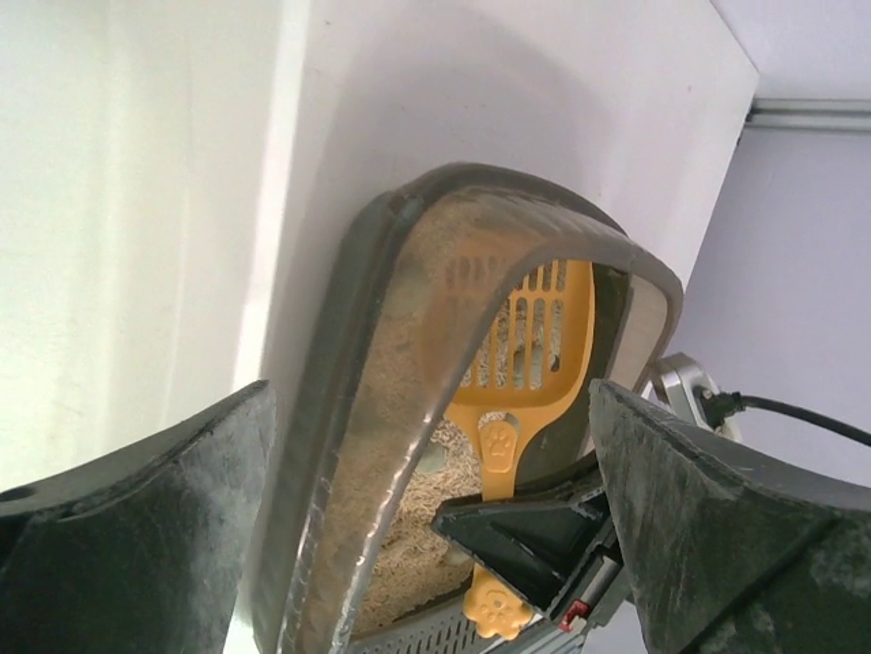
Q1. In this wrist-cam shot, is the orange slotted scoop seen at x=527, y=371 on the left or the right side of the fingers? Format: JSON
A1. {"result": "right"}

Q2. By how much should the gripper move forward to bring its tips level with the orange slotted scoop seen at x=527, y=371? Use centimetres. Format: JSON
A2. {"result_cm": 10.6}

